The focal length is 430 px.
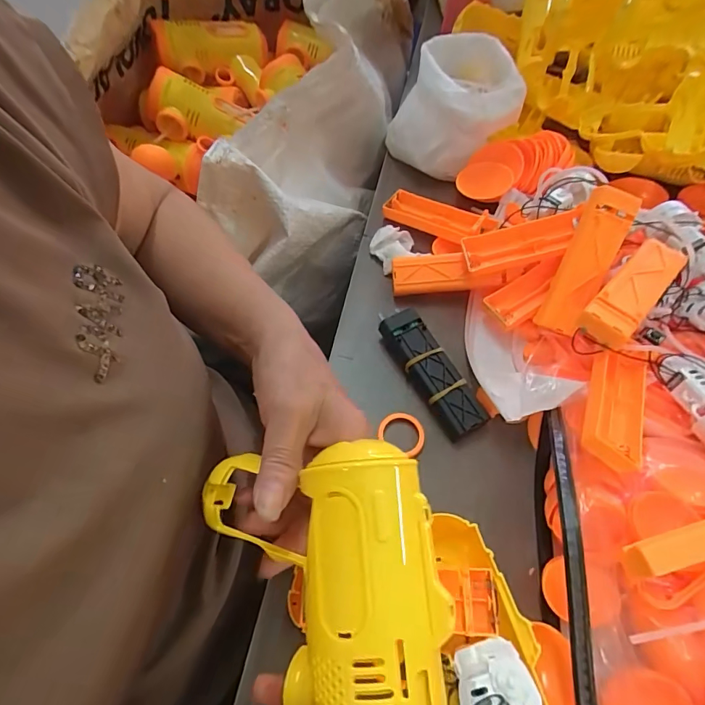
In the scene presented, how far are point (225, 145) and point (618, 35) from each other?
0.42 meters

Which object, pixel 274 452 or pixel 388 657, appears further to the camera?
pixel 274 452

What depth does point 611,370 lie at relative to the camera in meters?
0.29

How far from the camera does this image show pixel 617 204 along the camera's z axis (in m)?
0.32

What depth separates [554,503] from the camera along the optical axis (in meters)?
0.28

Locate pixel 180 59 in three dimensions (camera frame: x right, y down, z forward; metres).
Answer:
(-0.213, -0.364, 0.528)

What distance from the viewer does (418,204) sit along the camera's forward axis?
426 mm

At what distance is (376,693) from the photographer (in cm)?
15.8

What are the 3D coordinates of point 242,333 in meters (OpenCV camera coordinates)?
(-0.069, -0.012, 0.266)

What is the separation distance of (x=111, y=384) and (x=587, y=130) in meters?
0.48

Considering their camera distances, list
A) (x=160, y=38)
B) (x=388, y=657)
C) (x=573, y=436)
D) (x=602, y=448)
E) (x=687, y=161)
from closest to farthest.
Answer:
1. (x=388, y=657)
2. (x=602, y=448)
3. (x=573, y=436)
4. (x=687, y=161)
5. (x=160, y=38)

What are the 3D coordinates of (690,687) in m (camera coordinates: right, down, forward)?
(0.175, 0.174, 0.221)

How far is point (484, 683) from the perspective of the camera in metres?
0.22

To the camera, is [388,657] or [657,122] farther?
[657,122]

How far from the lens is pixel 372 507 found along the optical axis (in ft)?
0.58

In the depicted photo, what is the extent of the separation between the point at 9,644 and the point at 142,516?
5.6cm

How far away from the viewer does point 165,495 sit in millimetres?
199

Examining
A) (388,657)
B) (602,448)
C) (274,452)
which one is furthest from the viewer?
(602,448)

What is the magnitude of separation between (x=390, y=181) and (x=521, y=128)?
172 mm

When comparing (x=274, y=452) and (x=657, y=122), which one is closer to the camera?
(x=274, y=452)

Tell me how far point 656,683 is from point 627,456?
12.0cm

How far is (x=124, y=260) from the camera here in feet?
0.68

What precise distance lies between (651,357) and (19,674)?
0.37 metres
